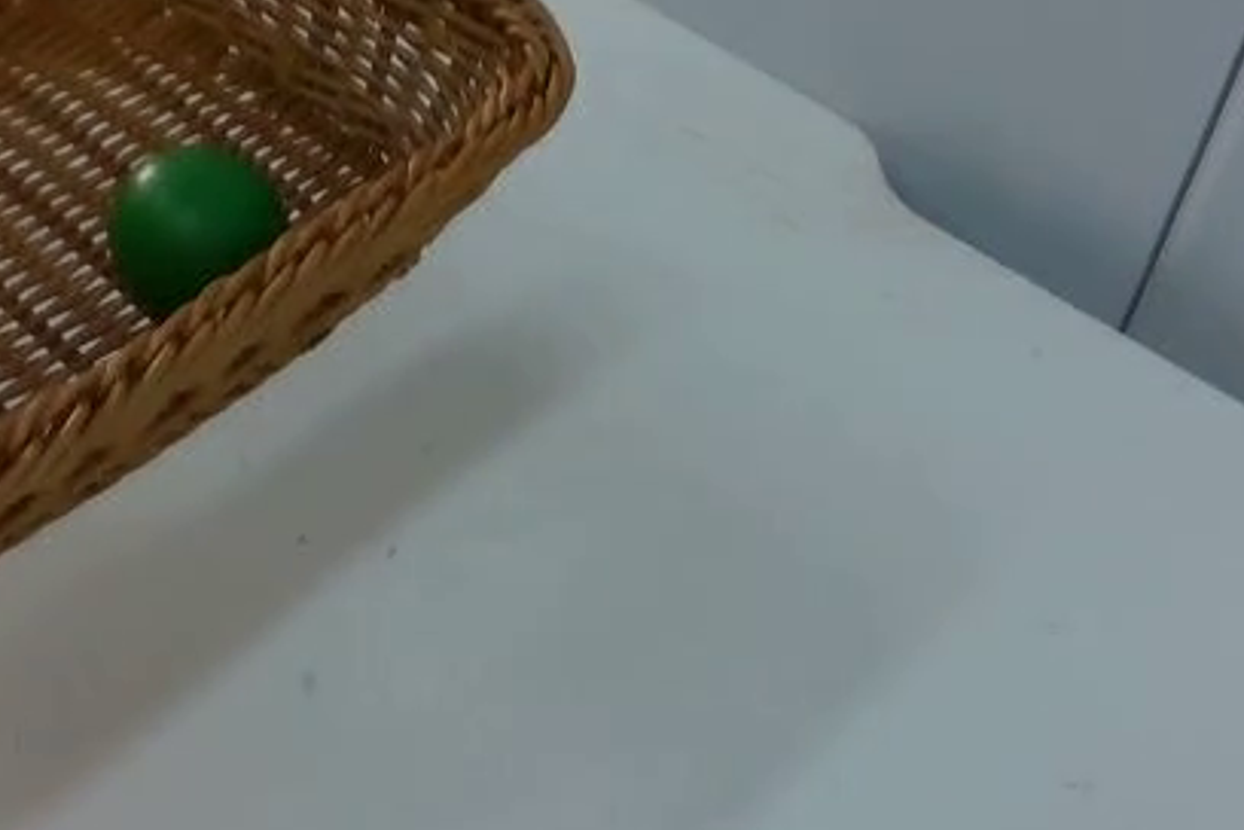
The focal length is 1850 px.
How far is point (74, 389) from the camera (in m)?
0.454
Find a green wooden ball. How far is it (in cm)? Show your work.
Pixel: (196, 209)
Opposite edges: (116, 265), (255, 172)
Span in the image = sqrt((255 - 116)^2 + (265 - 172)^2) = 167 px
True span ≈ 4.9 cm
Distance = focal length * true span / span in the image = 1850 * 4.9 / 167 = 54.3 cm
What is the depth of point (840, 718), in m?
0.590
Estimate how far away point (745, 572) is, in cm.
62.7
